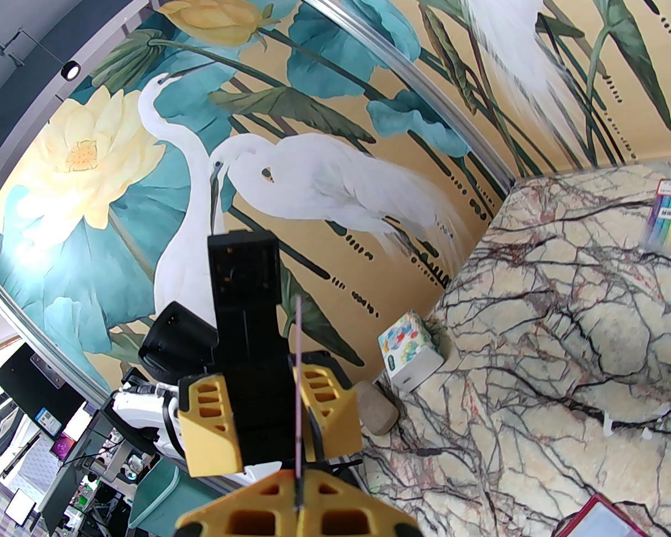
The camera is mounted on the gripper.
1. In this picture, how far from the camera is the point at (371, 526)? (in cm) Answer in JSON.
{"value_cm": 6.1}
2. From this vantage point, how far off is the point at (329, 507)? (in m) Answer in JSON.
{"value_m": 0.066}
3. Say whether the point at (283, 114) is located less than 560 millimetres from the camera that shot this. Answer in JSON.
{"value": false}
